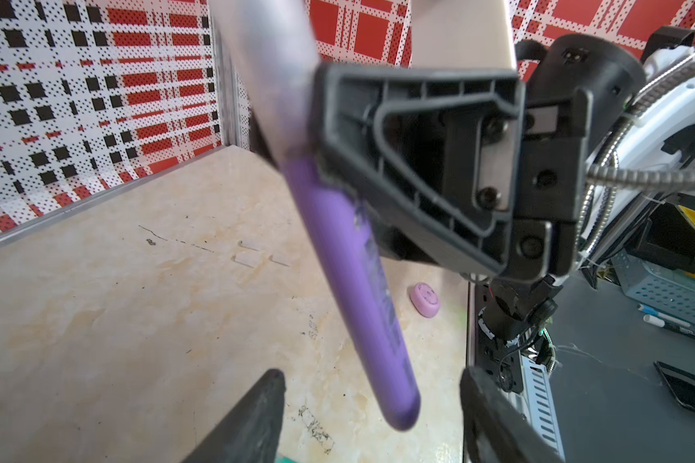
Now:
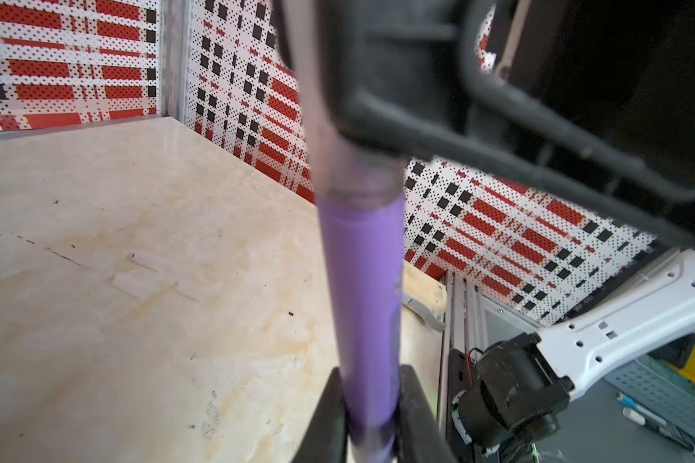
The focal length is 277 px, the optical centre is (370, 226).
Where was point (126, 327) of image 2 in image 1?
[250, 283]
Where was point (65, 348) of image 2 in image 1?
[222, 296]
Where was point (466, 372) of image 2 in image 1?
[489, 294]
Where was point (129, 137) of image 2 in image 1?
[212, 166]
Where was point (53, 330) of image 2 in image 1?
[213, 287]
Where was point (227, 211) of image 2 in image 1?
[289, 206]
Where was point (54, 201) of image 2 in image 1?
[185, 216]
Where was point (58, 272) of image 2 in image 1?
[204, 257]
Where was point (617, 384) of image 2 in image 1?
[637, 297]
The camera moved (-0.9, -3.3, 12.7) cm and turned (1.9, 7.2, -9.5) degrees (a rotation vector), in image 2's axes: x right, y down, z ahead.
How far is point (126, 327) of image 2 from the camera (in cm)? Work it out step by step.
Same point in image 1: (250, 283)
Lens distortion: small
With the camera's turn undone = (250, 283) rotated by (-1.9, -7.2, 9.5) degrees = (196, 272)
Shift in x = 196 - 126 = 70 px
Pixels from centre = 196 - 370 = -174 px
Depth = (focal length * move right - pixels from centre * move ahead) / shift = (277 * (-0.9) - (-174) * 12.7) / 70 = (-249.3 - (-2209.8)) / 70 = 1960.5 / 70 = 28.0 cm
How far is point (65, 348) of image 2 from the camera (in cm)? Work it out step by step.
Same point in image 1: (222, 296)
Lens distortion: small, but non-square pixels can throw off triangulation
Estimated depth ≈ 24.5 cm
